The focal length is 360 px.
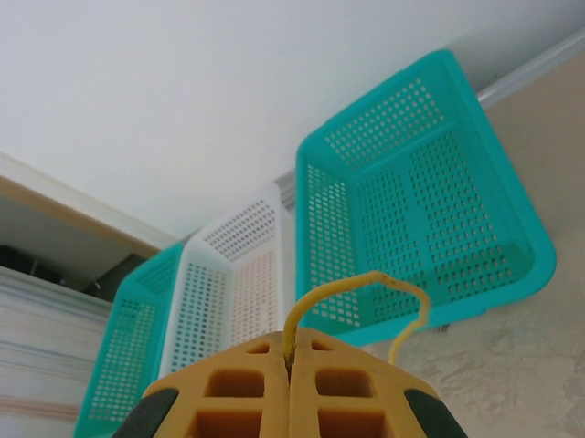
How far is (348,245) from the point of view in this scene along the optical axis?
1.747 ft

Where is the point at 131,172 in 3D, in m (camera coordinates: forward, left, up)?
(0.706, 0.313, 0.088)

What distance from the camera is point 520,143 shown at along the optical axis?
0.446m

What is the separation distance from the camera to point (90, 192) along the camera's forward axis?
0.755 m

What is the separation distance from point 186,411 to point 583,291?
401 mm

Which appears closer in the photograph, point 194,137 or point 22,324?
point 194,137

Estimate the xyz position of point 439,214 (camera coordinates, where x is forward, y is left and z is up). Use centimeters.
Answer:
(47.0, -19.5, 0.3)

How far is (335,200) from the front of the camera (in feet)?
1.874

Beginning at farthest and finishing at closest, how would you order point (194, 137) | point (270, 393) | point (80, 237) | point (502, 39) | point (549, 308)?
point (80, 237) → point (194, 137) → point (502, 39) → point (549, 308) → point (270, 393)

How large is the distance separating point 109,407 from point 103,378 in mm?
58

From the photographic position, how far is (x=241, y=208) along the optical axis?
64.5 centimetres

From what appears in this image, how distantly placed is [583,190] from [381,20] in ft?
1.059

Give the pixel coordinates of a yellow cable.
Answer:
(353,283)

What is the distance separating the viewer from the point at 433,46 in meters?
0.516

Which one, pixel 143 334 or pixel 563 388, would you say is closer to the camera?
pixel 563 388

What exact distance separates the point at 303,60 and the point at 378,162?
0.199 m

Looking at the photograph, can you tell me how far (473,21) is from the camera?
1.615ft

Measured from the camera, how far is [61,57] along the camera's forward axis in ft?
1.712
